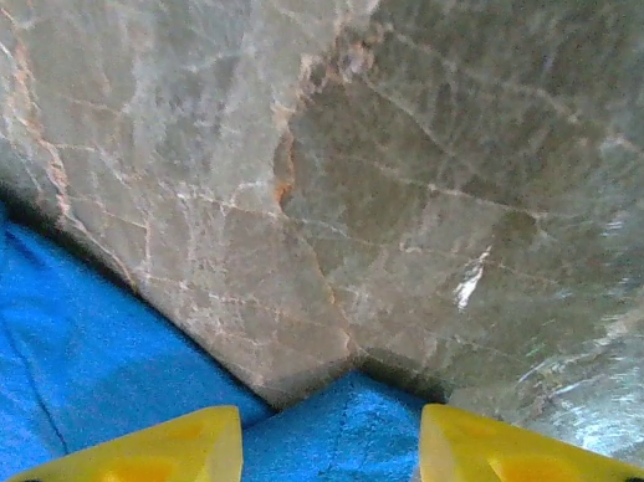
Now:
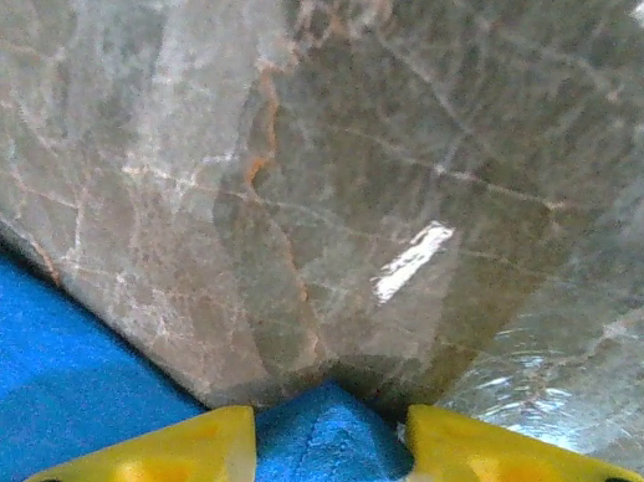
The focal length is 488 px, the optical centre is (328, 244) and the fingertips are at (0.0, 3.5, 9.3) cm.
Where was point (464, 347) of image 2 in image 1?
[479, 345]
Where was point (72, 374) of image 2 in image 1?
[149, 366]
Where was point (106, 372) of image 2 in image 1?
[175, 365]
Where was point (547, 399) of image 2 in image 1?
[564, 396]
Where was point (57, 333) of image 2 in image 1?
[136, 332]
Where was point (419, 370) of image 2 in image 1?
[441, 366]
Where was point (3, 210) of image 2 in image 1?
[91, 231]
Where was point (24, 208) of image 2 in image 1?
[106, 228]
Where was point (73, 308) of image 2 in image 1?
[148, 311]
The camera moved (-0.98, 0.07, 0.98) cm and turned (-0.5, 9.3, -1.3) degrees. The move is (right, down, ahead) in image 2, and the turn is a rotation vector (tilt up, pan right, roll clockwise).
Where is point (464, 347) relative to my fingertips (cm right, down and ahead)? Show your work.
Match in image 1: (479, 345)
Lens distortion: small
Without the rotation = (479, 345) rotated by (0.5, -9.3, 1.3) degrees = (393, 339)
Parallax in x = 393 - 464 = -71 px
Pixels from centre = 393 - 328 = 65 px
Depth = (focal length · move right - pixels from centre · move ahead) / parallax = (488 · (-0.98) - 65 · 0.98) / (-71) = (-478.24 - 63.7) / (-71) = -541.94 / (-71) = 7.6 cm
Right of the camera = (x - centre x) · depth / focal length = (464 - 328) · 7.6 / 488 = 2.1 cm
Down from the camera = (y - centre y) · depth / focal length = (347 - 244) · 7.6 / 488 = 1.6 cm
Offset = (right, down, depth) - fingertips = (2.1, 1.6, 7.6) - (0.0, 3.5, 9.3) = (2.1, -1.9, -1.7) cm
Between the fingers? no
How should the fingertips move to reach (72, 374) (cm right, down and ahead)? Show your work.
Match in image 1: (149, 366)
Lens distortion: small
Without the rotation = (149, 366) rotated by (0.5, -9.3, 1.3) degrees = (50, 366)
Parallax in x = 50 - 72 = -22 px
Pixels from centre = 50 - 328 = -278 px
Depth = (focal length · move right - pixels from centre · move ahead) / parallax = (488 · (-0.98) - (-278) · 0.98) / (-22) = (-478.24 - (-272.44)) / (-22) = -205.8 / (-22) = 9.4 cm
Right of the camera = (x - centre x) · depth / focal length = (72 - 328) · 9.4 / 488 = -4.9 cm
Down from the camera = (y - centre y) · depth / focal length = (374 - 244) · 9.4 / 488 = 2.5 cm
Offset = (right, down, depth) - fingertips = (-4.9, 2.5, 9.4) - (0.0, 3.5, 9.3) = (-4.9, -1.0, 0.1) cm
Between the fingers? maybe
